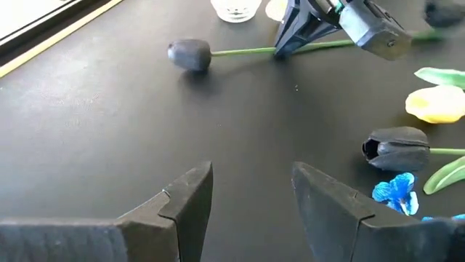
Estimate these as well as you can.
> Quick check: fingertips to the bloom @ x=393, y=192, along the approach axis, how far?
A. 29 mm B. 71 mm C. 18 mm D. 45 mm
D. 45 mm
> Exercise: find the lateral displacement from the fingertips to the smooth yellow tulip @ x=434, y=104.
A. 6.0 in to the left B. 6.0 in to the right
B. 6.0 in to the right
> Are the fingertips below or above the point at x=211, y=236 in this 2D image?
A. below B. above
B. above
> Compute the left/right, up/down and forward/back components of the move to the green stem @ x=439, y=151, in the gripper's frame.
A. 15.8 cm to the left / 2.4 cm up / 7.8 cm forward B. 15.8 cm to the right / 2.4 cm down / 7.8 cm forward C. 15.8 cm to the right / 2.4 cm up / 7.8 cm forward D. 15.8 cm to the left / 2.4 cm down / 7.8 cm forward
B. 15.8 cm to the right / 2.4 cm down / 7.8 cm forward
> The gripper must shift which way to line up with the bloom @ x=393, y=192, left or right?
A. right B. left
A. right
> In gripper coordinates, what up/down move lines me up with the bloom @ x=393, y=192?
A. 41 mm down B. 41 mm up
A. 41 mm down
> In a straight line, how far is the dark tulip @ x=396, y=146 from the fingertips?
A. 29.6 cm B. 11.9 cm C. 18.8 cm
B. 11.9 cm
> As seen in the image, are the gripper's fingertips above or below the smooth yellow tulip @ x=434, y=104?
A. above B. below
B. below
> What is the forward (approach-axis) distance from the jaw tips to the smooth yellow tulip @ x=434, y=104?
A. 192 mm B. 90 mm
B. 90 mm
